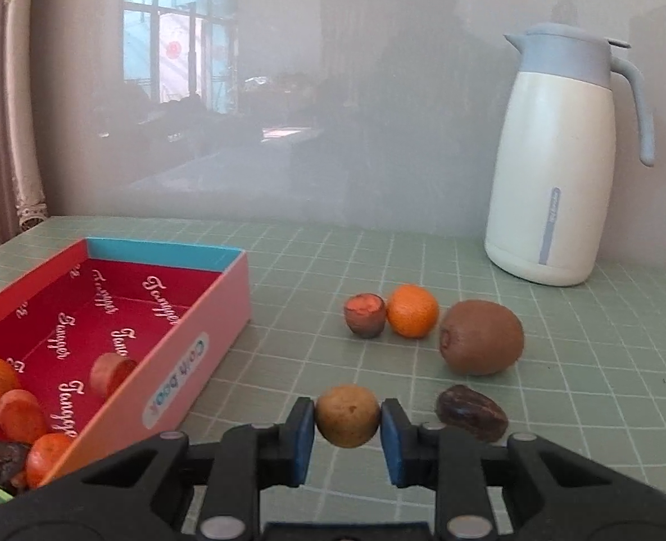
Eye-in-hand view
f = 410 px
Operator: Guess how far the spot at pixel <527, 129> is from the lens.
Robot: about 359 mm
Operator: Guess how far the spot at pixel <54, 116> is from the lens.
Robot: about 592 mm
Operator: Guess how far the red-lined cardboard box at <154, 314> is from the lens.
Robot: about 326 mm
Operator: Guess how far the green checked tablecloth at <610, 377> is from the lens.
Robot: about 256 mm
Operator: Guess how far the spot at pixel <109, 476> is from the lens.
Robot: about 67 mm
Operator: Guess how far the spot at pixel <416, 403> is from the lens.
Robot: about 244 mm
